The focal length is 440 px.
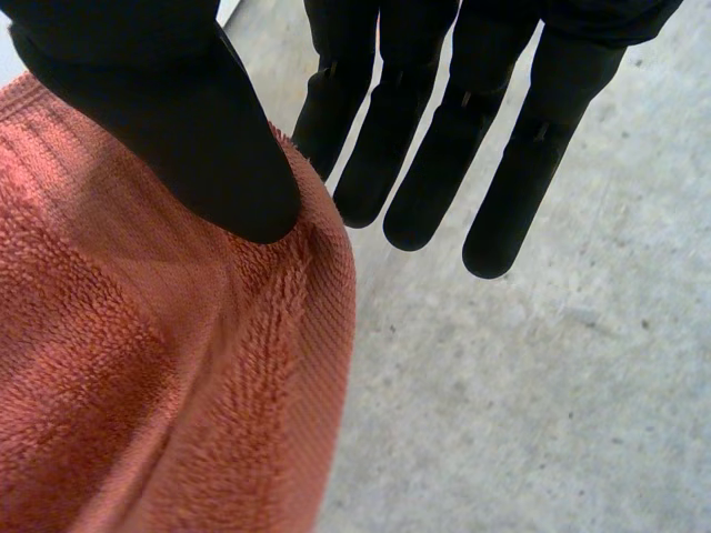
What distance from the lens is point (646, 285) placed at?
43.1cm

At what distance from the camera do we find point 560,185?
47.1 centimetres

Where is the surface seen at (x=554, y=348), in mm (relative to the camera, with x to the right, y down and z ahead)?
(209, 88, 447)

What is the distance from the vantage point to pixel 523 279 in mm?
466

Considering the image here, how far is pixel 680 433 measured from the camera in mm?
402

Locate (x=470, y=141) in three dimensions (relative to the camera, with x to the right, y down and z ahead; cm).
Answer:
(3.5, -3.6, 13.0)

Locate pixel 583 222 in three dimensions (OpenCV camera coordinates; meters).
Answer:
(0.244, -0.042, 0.458)

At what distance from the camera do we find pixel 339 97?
132 mm

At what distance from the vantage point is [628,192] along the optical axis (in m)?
0.450

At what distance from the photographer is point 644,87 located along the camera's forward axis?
1.510 feet

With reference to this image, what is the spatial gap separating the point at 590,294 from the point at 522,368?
102 millimetres

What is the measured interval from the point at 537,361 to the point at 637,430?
0.106m

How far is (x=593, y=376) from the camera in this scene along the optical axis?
0.432 metres

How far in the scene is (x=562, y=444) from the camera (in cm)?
43.1

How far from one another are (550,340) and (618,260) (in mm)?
106

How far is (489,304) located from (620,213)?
0.534 ft

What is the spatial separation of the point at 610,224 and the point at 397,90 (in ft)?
1.334

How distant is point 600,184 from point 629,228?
2.11 inches
